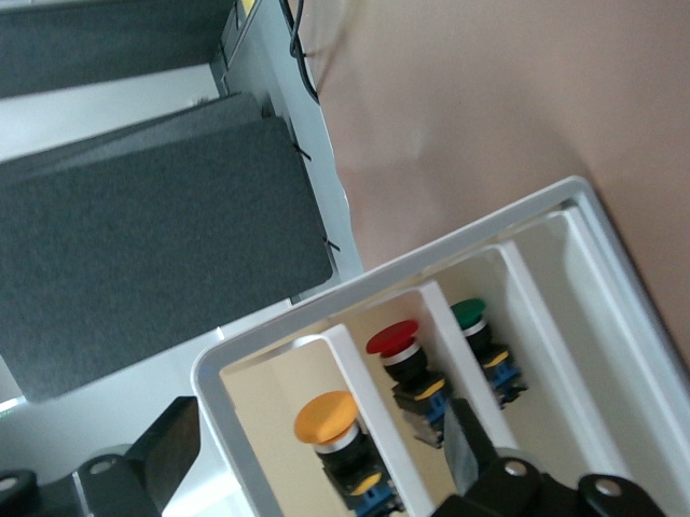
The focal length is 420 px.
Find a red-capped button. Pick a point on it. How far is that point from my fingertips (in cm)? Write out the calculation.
Where the fingertips would meet: pixel (322, 421), depth ≈ 16.4 cm
Red-capped button: pixel (394, 339), depth ≈ 27.0 cm
Forward = object depth − fingertip depth = 27.0 − 16.4 = 10.6 cm
Right of the fingertips ≈ 4.0 cm
Down from the fingertips ≈ -1.3 cm
Total distance = √(forward² + right² + down²) = √(10.6² + 4.0² + (-1.3)²) = 11.4 cm
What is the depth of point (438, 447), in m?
0.265
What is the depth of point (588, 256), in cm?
29.6
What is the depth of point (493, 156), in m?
0.376
